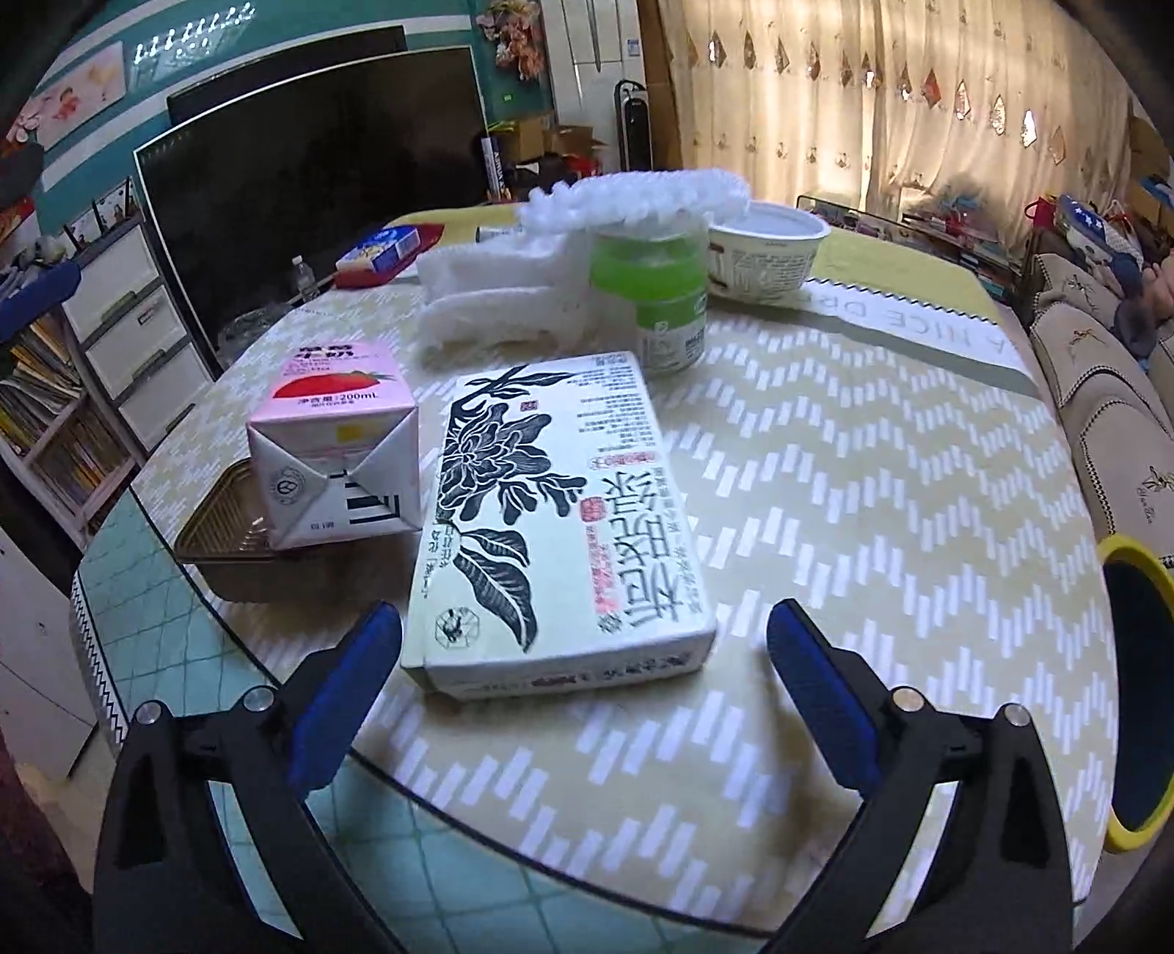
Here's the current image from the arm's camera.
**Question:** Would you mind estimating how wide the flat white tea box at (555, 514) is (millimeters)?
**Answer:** About 76 mm.

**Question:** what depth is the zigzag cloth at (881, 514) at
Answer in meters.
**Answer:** The zigzag cloth at (881, 514) sits about 0.149 m away.

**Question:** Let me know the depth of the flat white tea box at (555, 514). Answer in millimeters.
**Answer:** About 128 mm.

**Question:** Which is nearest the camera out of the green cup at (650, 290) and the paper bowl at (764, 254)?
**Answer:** The green cup, I think.

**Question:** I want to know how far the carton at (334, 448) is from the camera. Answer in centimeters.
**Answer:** It's 10.7 cm away.

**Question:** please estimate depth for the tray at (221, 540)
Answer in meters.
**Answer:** Approximately 0.132 m.

